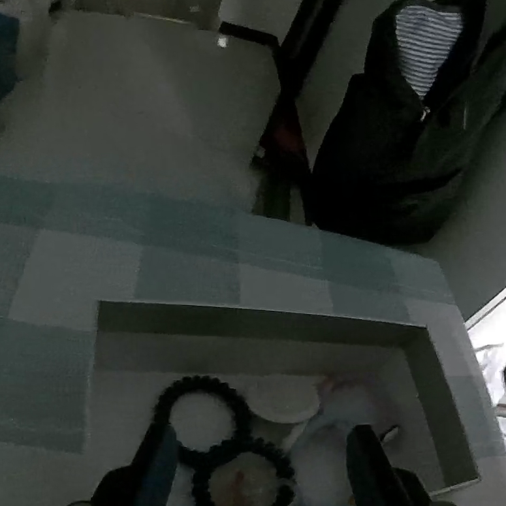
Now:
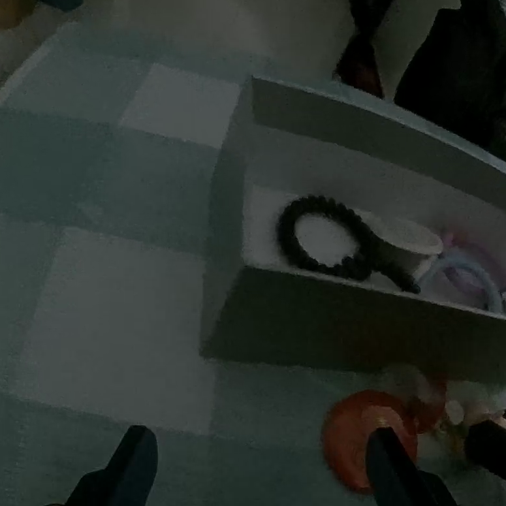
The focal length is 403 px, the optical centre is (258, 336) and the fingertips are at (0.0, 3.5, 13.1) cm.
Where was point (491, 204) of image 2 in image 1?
[371, 345]
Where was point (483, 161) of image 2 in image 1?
[358, 308]
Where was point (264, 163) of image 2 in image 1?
[135, 354]
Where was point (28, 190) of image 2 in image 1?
out of view
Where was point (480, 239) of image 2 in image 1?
[366, 375]
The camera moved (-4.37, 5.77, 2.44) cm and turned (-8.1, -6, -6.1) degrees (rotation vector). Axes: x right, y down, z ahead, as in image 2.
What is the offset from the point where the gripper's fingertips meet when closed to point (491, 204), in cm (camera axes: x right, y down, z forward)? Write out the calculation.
In image 1: (371, 345)
Lens distortion: too large to triangulate
Estimated depth ≈ 19.3 cm
Right of the camera ≈ 13.2 cm
Down from the camera ≈ -7.6 cm
Offset = (right, down, depth) - fingertips = (13.2, -7.6, 19.3) - (0.0, 3.5, 13.1) = (13.2, -11.1, 6.2) cm
Between the fingers? no
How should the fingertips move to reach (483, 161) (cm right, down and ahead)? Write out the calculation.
In image 1: (358, 308)
Lens distortion: too large to triangulate
Estimated depth ≈ 16.8 cm
Right of the camera ≈ 11.4 cm
Down from the camera ≈ -8.9 cm
Offset = (right, down, depth) - fingertips = (11.4, -8.9, 16.8) - (0.0, 3.5, 13.1) = (11.4, -12.4, 3.7) cm
Between the fingers? no
